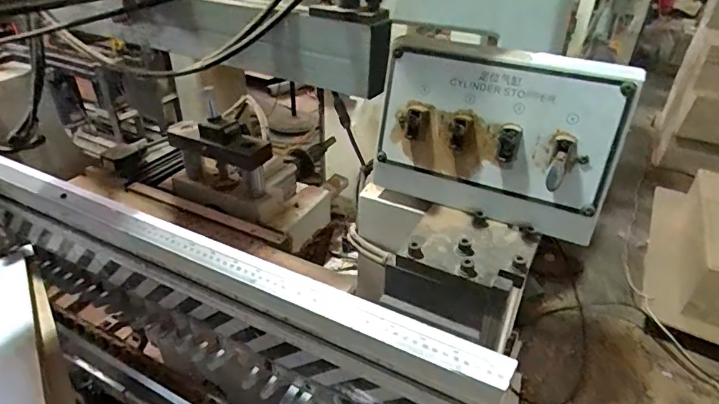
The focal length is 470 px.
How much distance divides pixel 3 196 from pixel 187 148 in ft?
0.95

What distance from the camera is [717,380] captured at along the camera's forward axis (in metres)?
1.74

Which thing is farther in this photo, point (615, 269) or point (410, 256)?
point (615, 269)

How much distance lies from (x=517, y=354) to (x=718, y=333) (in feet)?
2.47

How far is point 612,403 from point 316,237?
1299 millimetres

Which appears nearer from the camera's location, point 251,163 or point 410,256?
point 410,256

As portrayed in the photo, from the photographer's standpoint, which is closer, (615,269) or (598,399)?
(598,399)

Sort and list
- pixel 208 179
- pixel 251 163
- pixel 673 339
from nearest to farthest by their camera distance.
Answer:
1. pixel 251 163
2. pixel 208 179
3. pixel 673 339

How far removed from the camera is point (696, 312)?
173.7 cm

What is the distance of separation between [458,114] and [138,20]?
17.91 inches

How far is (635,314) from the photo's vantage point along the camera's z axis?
73.85 inches

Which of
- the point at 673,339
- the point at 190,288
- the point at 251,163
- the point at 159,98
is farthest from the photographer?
the point at 159,98

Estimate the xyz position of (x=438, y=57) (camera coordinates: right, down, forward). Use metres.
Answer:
(0.076, -0.139, 0.451)

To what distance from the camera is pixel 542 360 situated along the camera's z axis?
1.73 metres

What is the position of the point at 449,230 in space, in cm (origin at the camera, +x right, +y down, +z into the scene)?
(8.9, 2.9, 46.3)

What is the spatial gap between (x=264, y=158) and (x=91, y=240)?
28.9 centimetres

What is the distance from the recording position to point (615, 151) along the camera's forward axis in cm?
40.9

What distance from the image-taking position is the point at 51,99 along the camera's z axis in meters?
2.11

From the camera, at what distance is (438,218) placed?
0.48 metres

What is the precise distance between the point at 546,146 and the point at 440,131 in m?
0.10

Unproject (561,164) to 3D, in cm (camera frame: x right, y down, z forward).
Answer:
(17.9, -3.3, 41.4)

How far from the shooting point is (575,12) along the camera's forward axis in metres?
1.58

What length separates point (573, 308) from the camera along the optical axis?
1.95 metres
